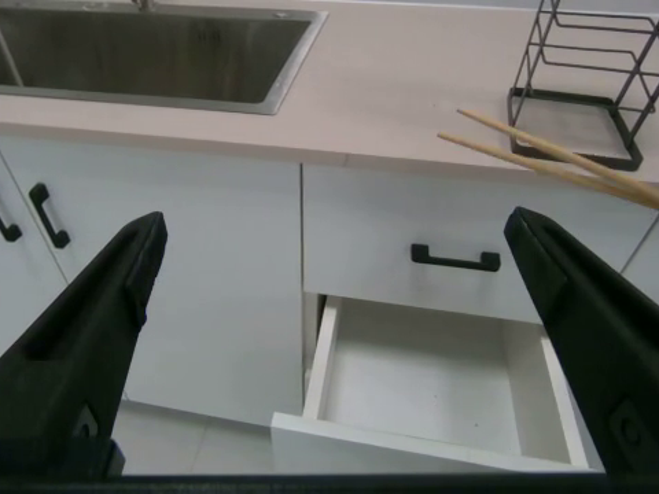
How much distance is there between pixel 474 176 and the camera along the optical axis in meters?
0.45

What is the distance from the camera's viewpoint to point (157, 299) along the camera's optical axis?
66.6 centimetres

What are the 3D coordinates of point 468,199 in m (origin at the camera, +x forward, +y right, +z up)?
(0.483, 0.146, 0.050)

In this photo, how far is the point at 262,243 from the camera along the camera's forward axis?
0.56 metres

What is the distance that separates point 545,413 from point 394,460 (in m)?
0.23

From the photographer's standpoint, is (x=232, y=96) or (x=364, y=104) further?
(x=232, y=96)

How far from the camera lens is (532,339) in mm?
651

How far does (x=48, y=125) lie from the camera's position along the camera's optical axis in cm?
47.5

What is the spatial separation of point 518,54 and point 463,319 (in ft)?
1.42

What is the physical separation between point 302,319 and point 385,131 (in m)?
0.30

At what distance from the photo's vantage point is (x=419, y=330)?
0.78 meters

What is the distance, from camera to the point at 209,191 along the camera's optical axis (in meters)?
0.52

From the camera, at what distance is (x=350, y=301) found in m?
0.81

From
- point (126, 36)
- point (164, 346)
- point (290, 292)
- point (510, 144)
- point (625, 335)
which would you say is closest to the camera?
point (625, 335)

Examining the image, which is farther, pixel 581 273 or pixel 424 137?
pixel 424 137

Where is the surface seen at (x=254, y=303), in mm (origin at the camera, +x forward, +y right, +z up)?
(641, -108, -82)

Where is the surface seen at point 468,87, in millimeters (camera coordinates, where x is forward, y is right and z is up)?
(586, 177, 204)

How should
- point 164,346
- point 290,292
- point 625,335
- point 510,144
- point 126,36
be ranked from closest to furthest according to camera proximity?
point 625,335
point 510,144
point 290,292
point 164,346
point 126,36

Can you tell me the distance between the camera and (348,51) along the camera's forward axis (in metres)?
0.68

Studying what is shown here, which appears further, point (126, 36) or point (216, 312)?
point (126, 36)

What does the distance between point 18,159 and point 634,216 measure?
69.7 centimetres

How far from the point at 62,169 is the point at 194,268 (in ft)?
0.66

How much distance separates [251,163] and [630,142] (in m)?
0.39
